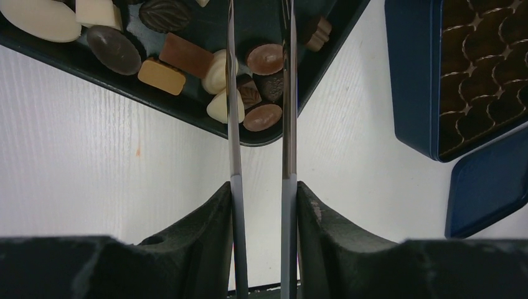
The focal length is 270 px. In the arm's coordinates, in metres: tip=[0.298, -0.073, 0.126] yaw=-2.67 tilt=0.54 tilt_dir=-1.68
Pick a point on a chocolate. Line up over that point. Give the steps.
Chocolate: pixel (187, 56)
Spot straight below the gripper: (226, 119)
Error right in the image ≈ -0.028 m
Error up in the image ≈ 0.059 m
Image right, in the arm's axes = (cos(yaw), sin(yaw)) = (cos(-2.67), sin(-2.67)) = (-0.891, -0.454)
Image up, in the arm's axes = (-sin(yaw), cos(yaw)) = (0.454, -0.891)
Move = error right × image right + error up × image up = -0.028 × (-0.891, -0.454) + 0.059 × (0.454, -0.891) = (0.052, -0.040) m
Target = tip + move = (0.298, -0.073) + (0.052, -0.040) = (0.350, -0.113) m
Distance to move = √(0.052² + (-0.040)²) = 0.066 m
Lined up before moving (within 0.02 m)? 0.066 ≥ 0.02, so no
